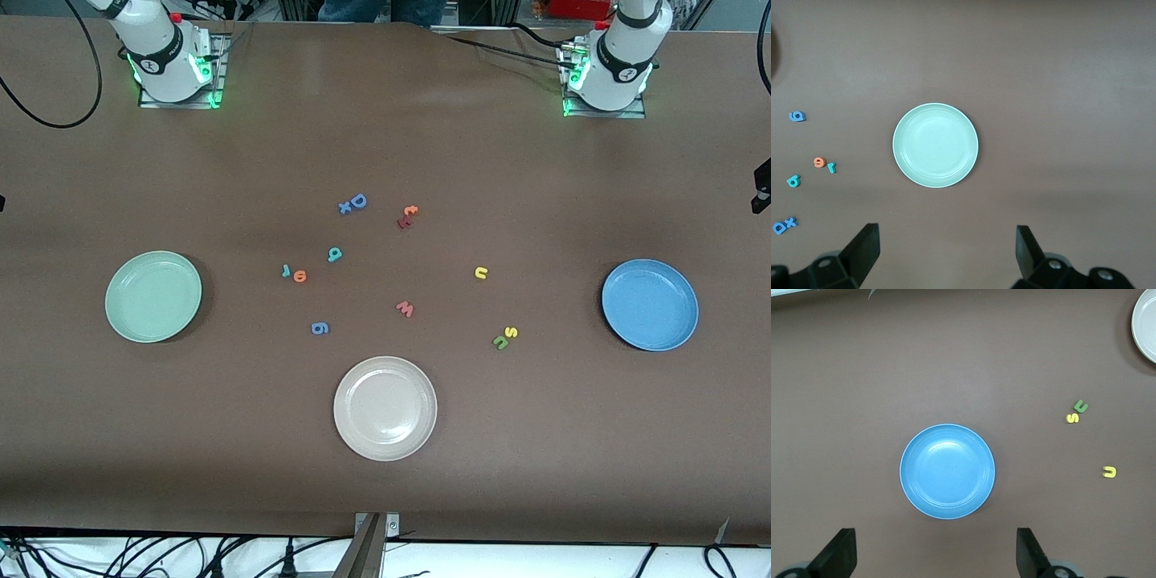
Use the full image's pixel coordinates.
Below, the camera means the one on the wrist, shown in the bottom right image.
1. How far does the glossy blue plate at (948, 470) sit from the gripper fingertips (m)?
I'd put it at 0.418 meters.
